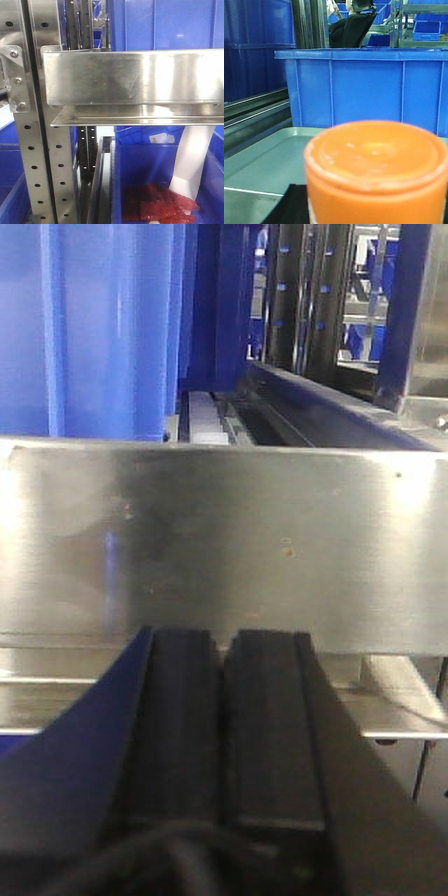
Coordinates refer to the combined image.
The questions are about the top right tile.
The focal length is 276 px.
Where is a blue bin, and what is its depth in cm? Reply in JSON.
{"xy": [371, 89], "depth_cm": 51.2}
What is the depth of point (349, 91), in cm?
52.0
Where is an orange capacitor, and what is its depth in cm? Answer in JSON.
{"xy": [377, 179], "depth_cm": 7.0}
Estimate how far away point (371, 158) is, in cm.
8.1
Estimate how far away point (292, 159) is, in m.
0.443
